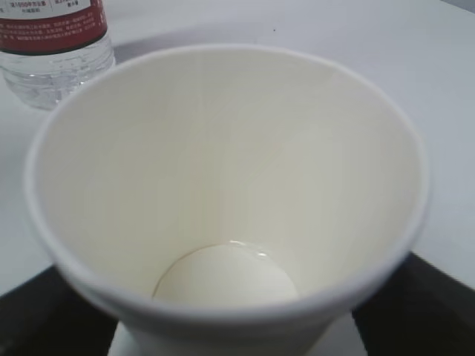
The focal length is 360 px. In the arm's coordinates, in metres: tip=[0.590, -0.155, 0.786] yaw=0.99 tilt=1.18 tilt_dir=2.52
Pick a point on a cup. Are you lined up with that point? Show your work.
Cup: at (226, 194)
Going straight down, the gripper lands at: (228, 279)
Offset right in the image ≈ -0.003 m
Offset up in the image ≈ 0.022 m
Image right, in the arm's axes = (cos(yaw), sin(yaw)) = (cos(0.99), sin(0.99)) = (0.549, 0.836)
Image up, in the arm's axes = (-sin(yaw), cos(yaw)) = (-0.836, 0.549)
Move = offset right × image right + offset up × image up = -0.003 × (0.549, 0.836) + 0.022 × (-0.836, 0.549) = (-0.020, 0.010) m
Goal = tip + move = (0.590, -0.155) + (-0.020, 0.010) = (0.570, -0.145) m
Length of the move = √((-0.020)² + 0.010²) = 0.022 m
Lined up (within 0.02 m)? 0.022 ≥ 0.02, so no
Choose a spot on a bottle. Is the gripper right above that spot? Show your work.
Bottle: at (55, 42)
Going straight down, the gripper lands at: (228, 279)
Offset right in the image ≈ -0.094 m
Offset up in the image ≈ 0.119 m
Image right, in the arm's axes = (cos(yaw), sin(yaw)) = (cos(0.99), sin(0.99)) = (0.549, 0.836)
Image up, in the arm's axes = (-sin(yaw), cos(yaw)) = (-0.836, 0.549)
Move = offset right × image right + offset up × image up = -0.094 × (0.549, 0.836) + 0.119 × (-0.836, 0.549) = (-0.151, -0.013) m
Goal = tip + move = (0.590, -0.155) + (-0.151, -0.013) = (0.439, -0.168) m
Length of the move = √((-0.151)² + (-0.013)²) = 0.152 m
Lined up (within 0.02 m)? 0.152 ≥ 0.02, so no
